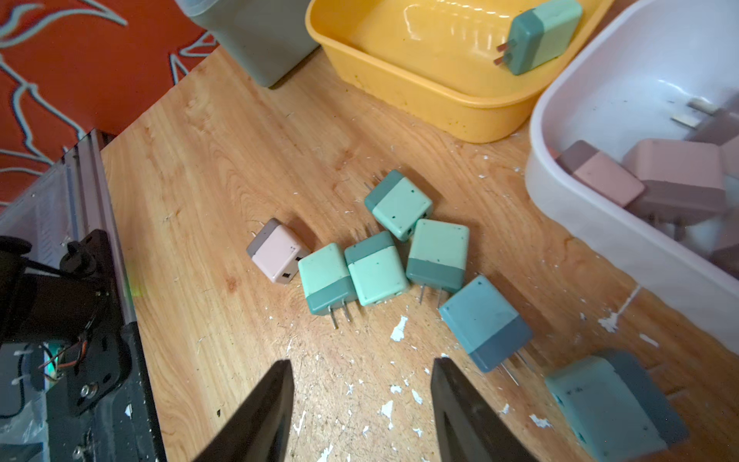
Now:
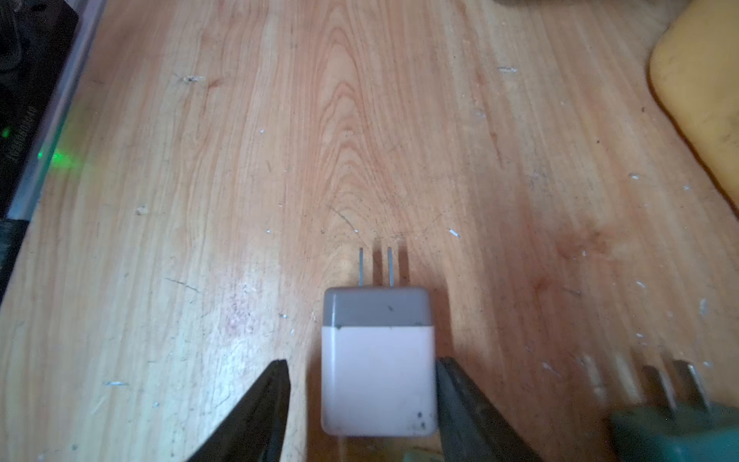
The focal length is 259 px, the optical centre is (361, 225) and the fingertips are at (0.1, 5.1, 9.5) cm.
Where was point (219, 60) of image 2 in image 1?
[174, 201]
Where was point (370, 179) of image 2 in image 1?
[256, 198]
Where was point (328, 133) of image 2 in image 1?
[232, 194]
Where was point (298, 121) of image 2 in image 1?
[218, 200]
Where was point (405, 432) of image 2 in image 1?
[288, 257]
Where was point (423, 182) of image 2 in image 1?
[276, 184]
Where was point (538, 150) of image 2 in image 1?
[314, 137]
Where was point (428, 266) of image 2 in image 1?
[291, 212]
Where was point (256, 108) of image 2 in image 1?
[199, 207]
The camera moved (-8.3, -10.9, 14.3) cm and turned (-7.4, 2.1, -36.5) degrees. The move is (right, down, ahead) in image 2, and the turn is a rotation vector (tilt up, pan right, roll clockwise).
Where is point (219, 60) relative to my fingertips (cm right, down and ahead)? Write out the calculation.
Same point in image 1: (174, 201)
Lens distortion: small, but non-square pixels can throw off triangulation
Depth ≈ 16.9 cm
Right of the camera ≈ -9.2 cm
Down from the camera ≈ -10.0 cm
From the fingertips = (right, down, depth) − fingertips = (-9.2, -10.0, 16.9) − (0.1, 5.1, 9.5) = (-9.3, -15.1, 7.4) cm
Between the fingers? no
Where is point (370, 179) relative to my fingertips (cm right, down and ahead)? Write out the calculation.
Same point in image 1: (256, 198)
Lens distortion: small
With the camera's turn undone = (256, 198) rotated by (7.4, -2.1, 36.5) degrees = (291, 101)
Parallax in x = 291 − 370 = -79 px
Pixels from centre = 291 − 361 = -70 px
Depth = (focal length × move right − pixels from centre × move ahead) ÷ parallax = (259 × (-8.3) − (-70) × 14.3) ÷ (-79) = (-2149.7 − (-1001)) ÷ (-79) = -1148.7 ÷ (-79) = 14.5 cm
Right of the camera ≈ 0.5 cm
Down from the camera ≈ -2.4 cm
From the fingertips = (right, down, depth) − fingertips = (0.5, -2.4, 14.5) − (0.1, 5.1, 9.5) = (0.4, -7.5, 5.0) cm
Between the fingers? no
